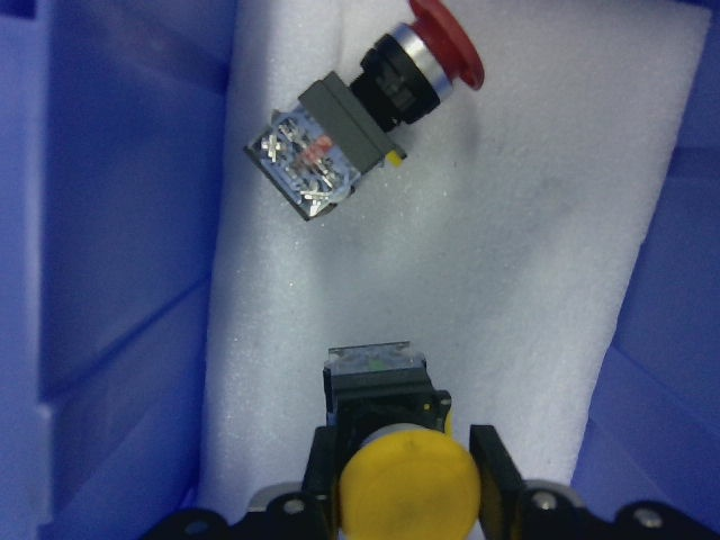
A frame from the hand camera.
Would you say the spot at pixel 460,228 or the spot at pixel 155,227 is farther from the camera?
The spot at pixel 460,228.
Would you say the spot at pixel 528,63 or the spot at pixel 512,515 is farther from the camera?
The spot at pixel 528,63.
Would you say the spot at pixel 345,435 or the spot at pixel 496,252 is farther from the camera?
The spot at pixel 496,252.
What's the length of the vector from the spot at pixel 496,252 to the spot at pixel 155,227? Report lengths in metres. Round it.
0.13 m.
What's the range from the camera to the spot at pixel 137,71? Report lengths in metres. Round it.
0.13 m.
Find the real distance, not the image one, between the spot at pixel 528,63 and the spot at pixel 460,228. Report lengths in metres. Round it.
0.07 m.
